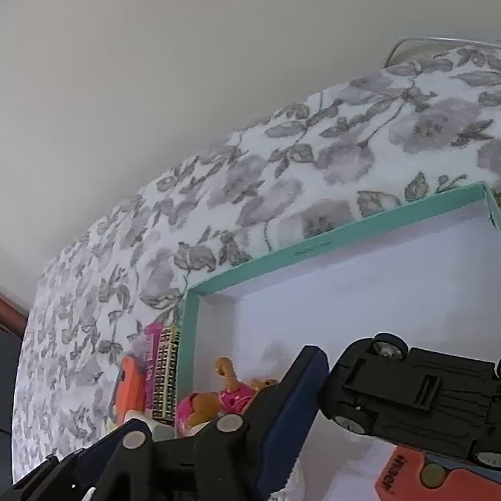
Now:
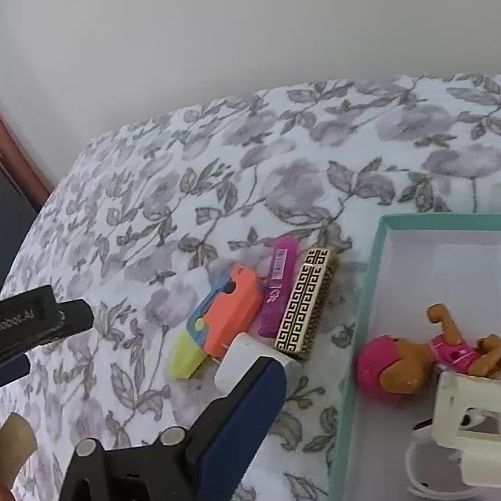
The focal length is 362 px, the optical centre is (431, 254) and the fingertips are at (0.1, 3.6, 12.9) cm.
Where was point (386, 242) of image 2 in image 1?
[200, 310]
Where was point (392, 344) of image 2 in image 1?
[190, 402]
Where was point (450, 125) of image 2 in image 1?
[262, 170]
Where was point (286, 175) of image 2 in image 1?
[154, 266]
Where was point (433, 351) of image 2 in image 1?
[220, 401]
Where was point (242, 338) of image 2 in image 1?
[130, 415]
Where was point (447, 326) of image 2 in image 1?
[228, 376]
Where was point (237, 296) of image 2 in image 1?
[127, 381]
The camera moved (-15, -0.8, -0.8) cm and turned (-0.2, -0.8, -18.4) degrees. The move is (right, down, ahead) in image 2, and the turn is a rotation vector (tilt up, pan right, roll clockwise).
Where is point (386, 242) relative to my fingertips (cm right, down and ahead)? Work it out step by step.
Same point in image 1: (200, 310)
Lens distortion: too large to triangulate
Depth ≈ 25.0 cm
Right of the camera = (x - centre x) · depth / focal length = (386 - 431) · 25.0 / 362 = -3.1 cm
Down from the camera = (y - centre y) · depth / focal length = (242 - 254) · 25.0 / 362 = -0.8 cm
From the fingertips = (right, down, depth) - fingertips = (-3.1, -0.8, 25.0) - (0.1, 3.6, 12.9) = (-3.2, -4.4, 12.1) cm
Between the fingers? no
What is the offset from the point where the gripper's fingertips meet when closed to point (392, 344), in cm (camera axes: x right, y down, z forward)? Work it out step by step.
Same point in image 1: (190, 402)
Lens distortion: too large to triangulate
Depth ≈ 18.6 cm
Right of the camera ≈ -2.1 cm
Down from the camera ≈ 4.8 cm
From the fingertips = (right, down, depth) - fingertips = (-2.1, 4.8, 18.6) - (0.1, 3.6, 12.9) = (-2.2, 1.2, 5.7) cm
Between the fingers? no
